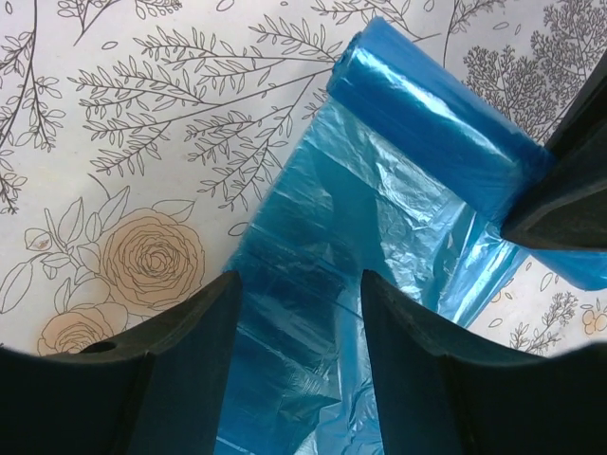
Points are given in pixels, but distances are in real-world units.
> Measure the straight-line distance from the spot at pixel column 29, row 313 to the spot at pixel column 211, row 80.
4 inches
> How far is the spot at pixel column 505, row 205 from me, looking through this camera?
5 inches
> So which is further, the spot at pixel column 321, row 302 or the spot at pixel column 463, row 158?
The spot at pixel column 321, row 302
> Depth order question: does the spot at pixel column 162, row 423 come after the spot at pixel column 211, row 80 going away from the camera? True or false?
False
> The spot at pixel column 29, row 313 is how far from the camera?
5 inches
